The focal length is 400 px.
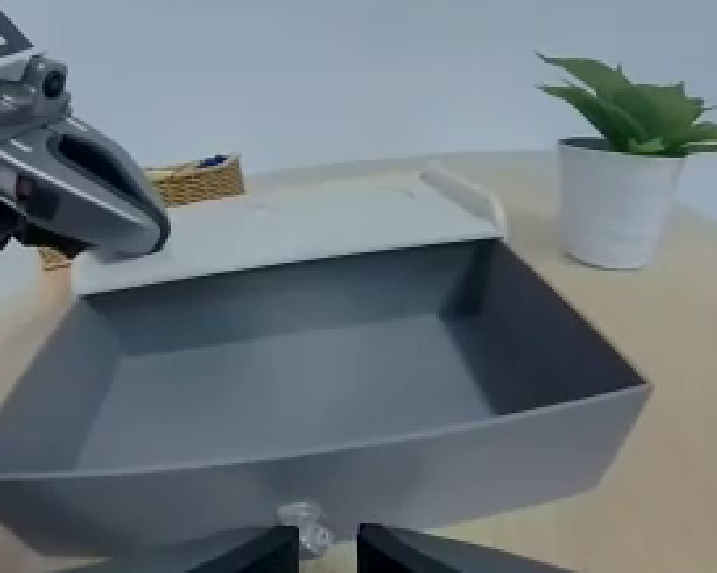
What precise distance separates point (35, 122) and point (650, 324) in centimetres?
41.0

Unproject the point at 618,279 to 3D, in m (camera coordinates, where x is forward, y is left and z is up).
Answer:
(0.299, -0.213, 0.010)

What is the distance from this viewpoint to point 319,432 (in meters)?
0.175

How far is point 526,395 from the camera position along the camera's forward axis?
0.180m

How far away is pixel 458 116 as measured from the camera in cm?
92.3

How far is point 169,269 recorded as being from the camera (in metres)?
0.200

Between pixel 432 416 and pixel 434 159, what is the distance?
800 mm

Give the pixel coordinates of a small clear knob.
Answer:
[303, 527]

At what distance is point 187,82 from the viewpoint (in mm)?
868

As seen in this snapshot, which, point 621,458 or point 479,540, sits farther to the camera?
point 621,458

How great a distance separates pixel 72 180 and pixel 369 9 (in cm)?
86.4

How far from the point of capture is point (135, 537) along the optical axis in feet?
0.382

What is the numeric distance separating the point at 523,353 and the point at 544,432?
0.081 meters

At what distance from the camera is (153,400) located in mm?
197

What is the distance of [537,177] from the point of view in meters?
0.660

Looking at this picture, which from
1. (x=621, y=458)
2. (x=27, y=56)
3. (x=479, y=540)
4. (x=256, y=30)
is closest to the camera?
(x=479, y=540)

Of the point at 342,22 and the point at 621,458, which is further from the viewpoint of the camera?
the point at 342,22

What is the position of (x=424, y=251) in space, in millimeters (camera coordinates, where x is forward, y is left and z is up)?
(220, -36, 20)
